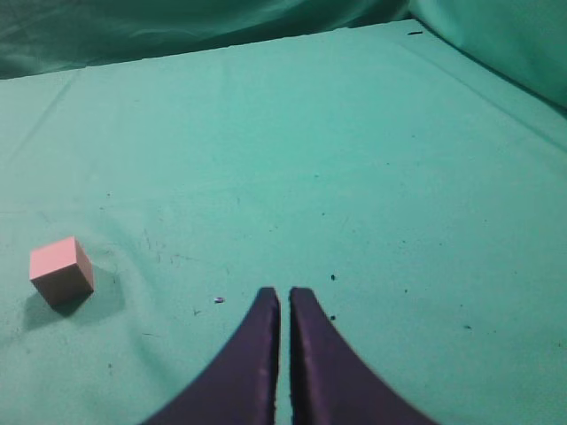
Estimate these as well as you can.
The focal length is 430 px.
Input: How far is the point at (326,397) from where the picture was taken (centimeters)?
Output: 6.8 centimeters
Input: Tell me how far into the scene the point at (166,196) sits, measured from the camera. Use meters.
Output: 0.388 meters
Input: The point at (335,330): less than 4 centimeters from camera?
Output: no
